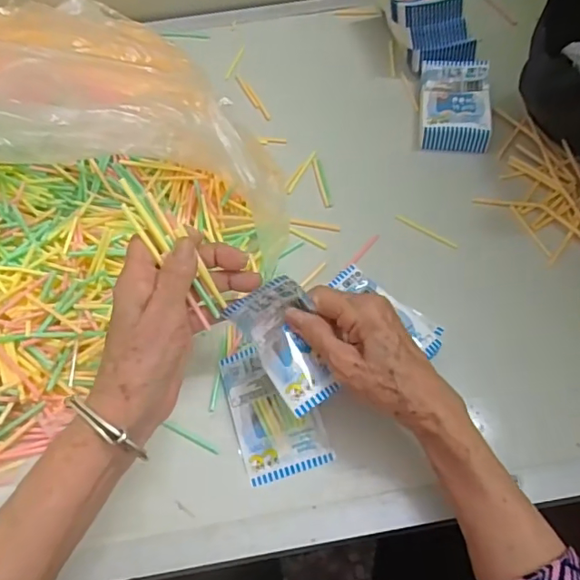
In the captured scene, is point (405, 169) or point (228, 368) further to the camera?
point (405, 169)

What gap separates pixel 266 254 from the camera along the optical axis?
1.525 ft

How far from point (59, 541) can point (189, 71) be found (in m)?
0.44

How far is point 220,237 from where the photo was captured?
0.48m

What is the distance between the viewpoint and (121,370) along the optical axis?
291 millimetres

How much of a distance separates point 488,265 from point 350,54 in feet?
1.04

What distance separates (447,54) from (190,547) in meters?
0.54

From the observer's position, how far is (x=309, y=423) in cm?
40.0

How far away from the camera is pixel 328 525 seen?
1.211 feet

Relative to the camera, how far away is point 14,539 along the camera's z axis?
0.870 feet

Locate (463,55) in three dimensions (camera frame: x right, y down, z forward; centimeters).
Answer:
(18.8, -25.4, 56.8)

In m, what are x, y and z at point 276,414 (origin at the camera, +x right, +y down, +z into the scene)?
(-0.011, 0.097, 0.405)

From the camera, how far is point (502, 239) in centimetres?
48.3

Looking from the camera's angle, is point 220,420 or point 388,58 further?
point 388,58

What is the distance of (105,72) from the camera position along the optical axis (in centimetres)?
45.9

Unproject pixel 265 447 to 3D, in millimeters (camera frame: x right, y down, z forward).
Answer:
(-19, 121, 395)

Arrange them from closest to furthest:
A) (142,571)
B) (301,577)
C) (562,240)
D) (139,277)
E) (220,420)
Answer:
(139,277) < (142,571) < (220,420) < (562,240) < (301,577)

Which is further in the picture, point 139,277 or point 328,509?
point 328,509

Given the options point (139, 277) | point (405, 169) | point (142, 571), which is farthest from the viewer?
point (405, 169)

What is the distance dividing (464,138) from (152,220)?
34.3 centimetres

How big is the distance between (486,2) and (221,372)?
572 mm

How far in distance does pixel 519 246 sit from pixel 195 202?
0.31m

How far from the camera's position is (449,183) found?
1.692ft
